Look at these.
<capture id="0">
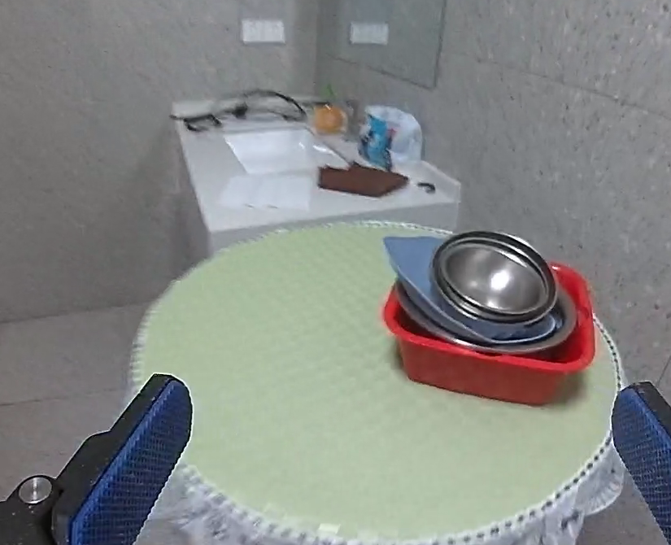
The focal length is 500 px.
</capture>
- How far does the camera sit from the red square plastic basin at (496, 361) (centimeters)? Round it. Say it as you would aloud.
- forty-eight centimetres
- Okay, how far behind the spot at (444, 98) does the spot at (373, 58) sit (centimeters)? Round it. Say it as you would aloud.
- twenty-eight centimetres
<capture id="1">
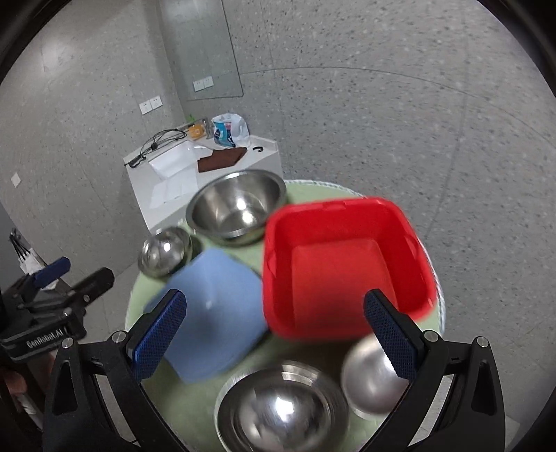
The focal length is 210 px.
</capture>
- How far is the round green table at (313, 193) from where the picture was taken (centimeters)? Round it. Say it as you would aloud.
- forty-seven centimetres
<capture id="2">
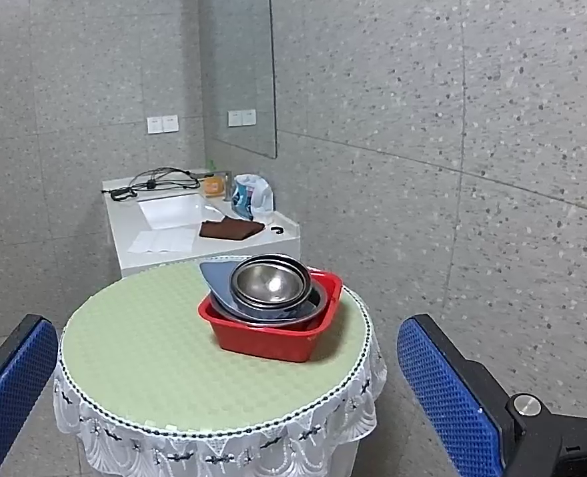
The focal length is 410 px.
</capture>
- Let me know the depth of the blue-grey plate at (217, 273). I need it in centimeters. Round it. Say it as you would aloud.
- sixty-nine centimetres
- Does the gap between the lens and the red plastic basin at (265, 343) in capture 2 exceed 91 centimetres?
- no
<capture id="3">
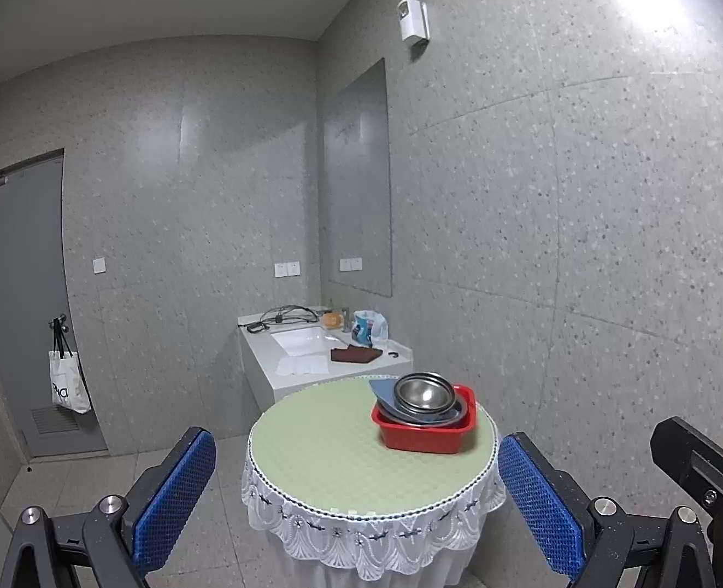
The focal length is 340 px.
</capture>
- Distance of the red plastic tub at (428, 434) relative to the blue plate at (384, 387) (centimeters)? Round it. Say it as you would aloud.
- fourteen centimetres
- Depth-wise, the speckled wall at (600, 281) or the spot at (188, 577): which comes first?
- the speckled wall at (600, 281)
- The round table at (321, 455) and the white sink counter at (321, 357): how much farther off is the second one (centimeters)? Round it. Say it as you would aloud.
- seventy-nine centimetres
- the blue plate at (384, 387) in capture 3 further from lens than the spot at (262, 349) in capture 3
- no
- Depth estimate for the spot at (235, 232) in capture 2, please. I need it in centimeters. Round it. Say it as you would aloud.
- one hundred thirty-seven centimetres
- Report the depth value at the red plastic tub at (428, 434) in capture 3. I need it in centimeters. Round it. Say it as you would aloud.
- sixty-two centimetres
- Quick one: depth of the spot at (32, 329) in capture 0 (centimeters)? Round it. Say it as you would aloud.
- one hundred ninety-three centimetres
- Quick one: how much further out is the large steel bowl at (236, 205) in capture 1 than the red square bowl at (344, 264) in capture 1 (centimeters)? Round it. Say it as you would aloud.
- fourteen centimetres
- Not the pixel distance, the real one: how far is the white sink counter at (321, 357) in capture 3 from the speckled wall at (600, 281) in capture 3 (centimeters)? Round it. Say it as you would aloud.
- one hundred twelve centimetres
